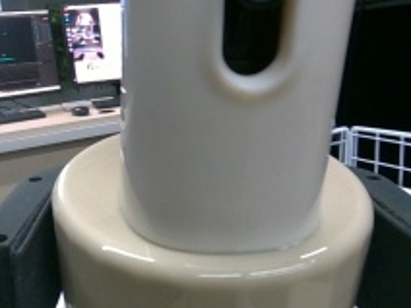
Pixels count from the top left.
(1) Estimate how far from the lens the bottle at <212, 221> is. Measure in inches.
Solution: 2.5 in
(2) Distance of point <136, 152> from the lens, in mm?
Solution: 63 mm
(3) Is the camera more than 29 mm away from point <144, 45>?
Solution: yep
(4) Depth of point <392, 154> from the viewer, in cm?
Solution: 120.8 cm
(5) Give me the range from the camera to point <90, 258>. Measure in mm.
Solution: 66 mm
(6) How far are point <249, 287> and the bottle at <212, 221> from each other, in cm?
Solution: 1.1 cm
